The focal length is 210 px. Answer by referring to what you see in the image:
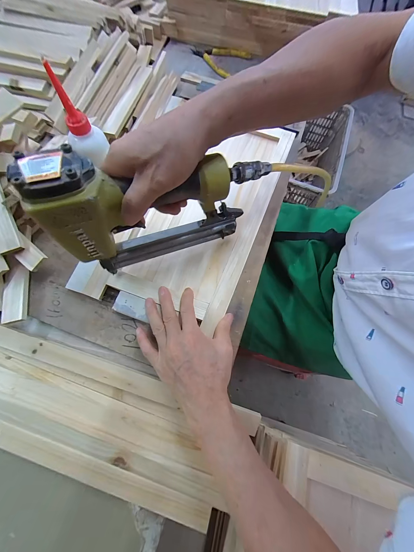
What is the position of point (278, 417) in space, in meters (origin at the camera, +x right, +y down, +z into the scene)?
(0.302, 0.595, 0.873)

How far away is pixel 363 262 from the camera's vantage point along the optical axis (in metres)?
0.242

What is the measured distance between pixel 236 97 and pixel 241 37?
552 mm

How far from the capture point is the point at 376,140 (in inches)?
55.04

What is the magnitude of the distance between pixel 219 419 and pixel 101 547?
233 millimetres

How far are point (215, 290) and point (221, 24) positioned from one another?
663mm

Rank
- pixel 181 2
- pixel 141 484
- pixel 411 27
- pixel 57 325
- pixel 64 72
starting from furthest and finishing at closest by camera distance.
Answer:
pixel 181 2 → pixel 64 72 → pixel 57 325 → pixel 141 484 → pixel 411 27

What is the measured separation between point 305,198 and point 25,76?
97.3 cm

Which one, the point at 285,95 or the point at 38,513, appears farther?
the point at 38,513

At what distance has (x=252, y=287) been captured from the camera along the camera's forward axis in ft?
1.123

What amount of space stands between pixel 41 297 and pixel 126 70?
46.9cm

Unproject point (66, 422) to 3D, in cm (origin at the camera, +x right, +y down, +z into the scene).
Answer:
(-18.6, 19.2, 27.4)

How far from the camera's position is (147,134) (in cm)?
17.1

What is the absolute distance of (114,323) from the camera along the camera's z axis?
31.2 centimetres

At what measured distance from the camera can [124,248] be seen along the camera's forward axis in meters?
0.276

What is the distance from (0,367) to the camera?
0.296 m

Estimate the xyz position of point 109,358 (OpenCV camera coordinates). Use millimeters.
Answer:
(-144, 121, 305)

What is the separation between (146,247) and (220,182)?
0.133 meters

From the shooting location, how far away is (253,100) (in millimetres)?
187

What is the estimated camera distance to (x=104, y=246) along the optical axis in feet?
0.742

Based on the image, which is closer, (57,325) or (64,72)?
(57,325)

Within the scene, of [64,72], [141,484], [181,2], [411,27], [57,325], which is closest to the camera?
[411,27]

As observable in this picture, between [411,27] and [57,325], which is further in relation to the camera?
[57,325]
